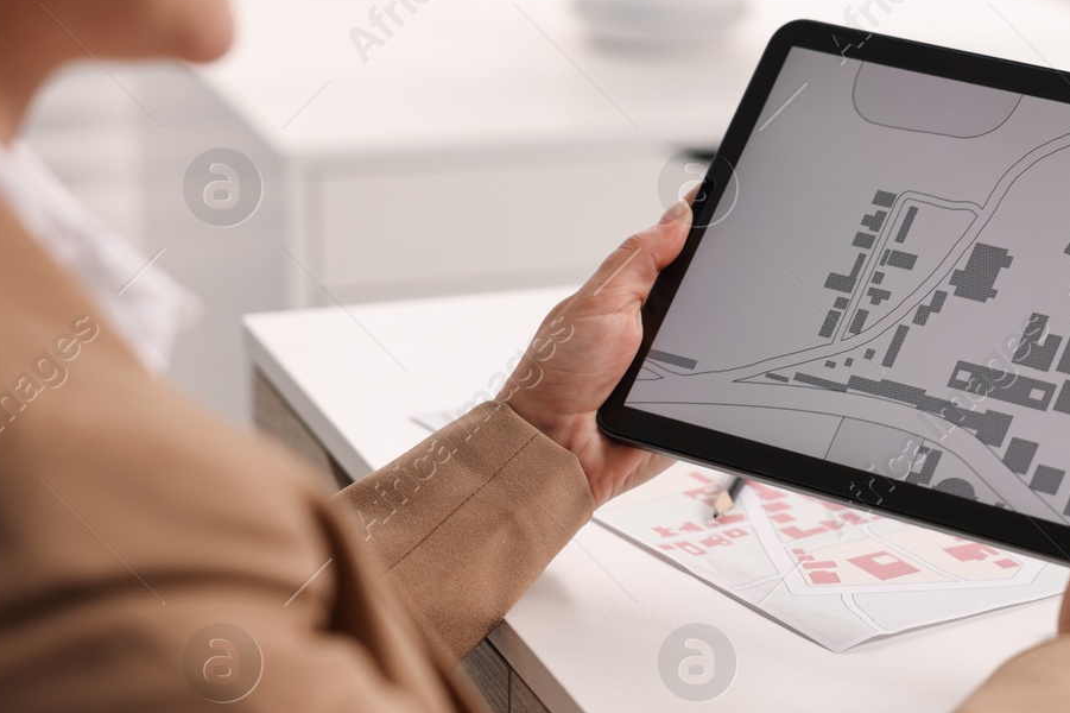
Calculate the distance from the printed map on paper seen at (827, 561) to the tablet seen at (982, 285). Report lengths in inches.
Somewhere around 5.5 inches.
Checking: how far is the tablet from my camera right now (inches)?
That's 40.9 inches.
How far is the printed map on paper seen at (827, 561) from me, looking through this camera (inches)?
That's 43.2 inches.
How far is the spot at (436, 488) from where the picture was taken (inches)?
Roughly 41.6 inches.
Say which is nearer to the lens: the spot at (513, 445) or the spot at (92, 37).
The spot at (92, 37) is closer.
